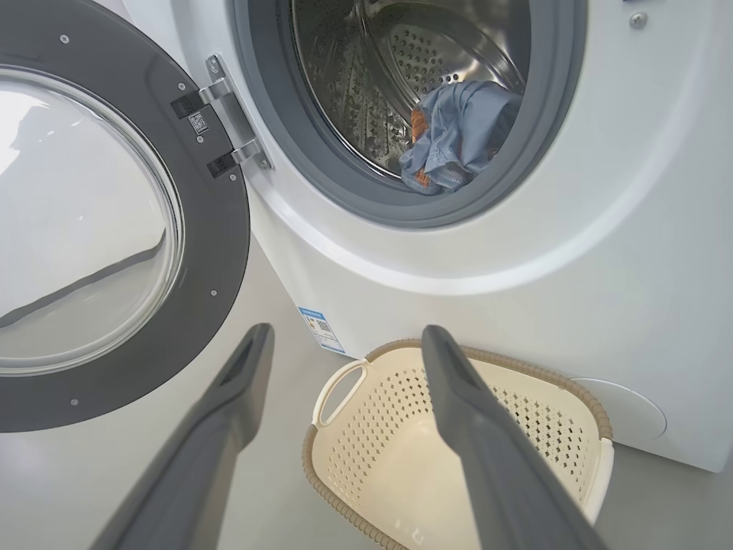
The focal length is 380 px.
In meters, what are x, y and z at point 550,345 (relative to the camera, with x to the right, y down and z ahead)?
(0.193, 0.075, 0.406)

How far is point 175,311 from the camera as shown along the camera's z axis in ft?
1.56

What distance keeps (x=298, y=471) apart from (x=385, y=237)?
390 millimetres

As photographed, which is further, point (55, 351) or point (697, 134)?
point (55, 351)

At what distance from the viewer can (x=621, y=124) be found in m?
0.27

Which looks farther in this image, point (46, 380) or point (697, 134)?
point (46, 380)

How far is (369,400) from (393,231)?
0.790ft

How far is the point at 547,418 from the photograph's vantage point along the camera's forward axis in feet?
1.44

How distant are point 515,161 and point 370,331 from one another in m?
0.35

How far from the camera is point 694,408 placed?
0.35m

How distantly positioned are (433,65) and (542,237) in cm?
46.7

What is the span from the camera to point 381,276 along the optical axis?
50.4cm

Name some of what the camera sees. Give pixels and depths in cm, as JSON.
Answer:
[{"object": "door", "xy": [214, 253], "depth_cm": 49.0}]

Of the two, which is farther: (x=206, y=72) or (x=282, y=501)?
(x=282, y=501)

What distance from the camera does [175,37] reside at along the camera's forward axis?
0.43m

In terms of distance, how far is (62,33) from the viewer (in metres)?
0.35

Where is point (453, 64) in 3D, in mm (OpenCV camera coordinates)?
(143, -352, 664)

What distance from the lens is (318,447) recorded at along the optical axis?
44.5cm
